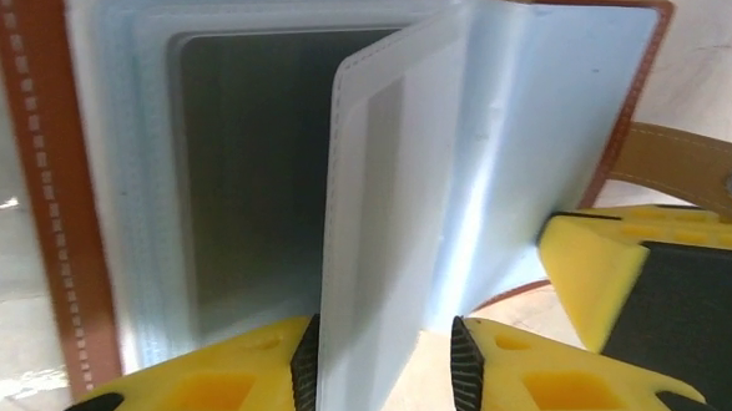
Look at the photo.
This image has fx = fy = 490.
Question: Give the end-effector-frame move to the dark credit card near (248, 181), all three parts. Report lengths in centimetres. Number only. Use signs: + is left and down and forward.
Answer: +2.8, -2.5, +1.8

